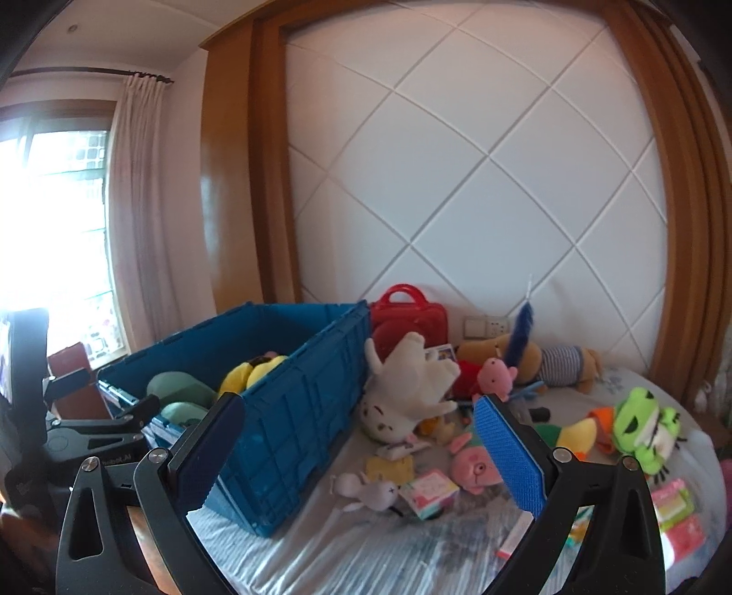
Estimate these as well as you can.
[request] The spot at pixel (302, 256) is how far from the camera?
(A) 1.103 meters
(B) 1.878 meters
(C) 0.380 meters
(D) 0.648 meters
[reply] A
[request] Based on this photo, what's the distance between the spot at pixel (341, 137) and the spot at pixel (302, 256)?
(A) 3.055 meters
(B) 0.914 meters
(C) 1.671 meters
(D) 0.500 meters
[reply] D
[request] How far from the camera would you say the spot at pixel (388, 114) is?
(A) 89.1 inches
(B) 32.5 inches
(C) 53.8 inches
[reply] B
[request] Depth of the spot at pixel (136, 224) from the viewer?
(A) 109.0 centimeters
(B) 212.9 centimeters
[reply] A
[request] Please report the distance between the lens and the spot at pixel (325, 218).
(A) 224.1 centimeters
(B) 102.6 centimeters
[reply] B
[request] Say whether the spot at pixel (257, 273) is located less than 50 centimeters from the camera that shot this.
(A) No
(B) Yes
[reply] A
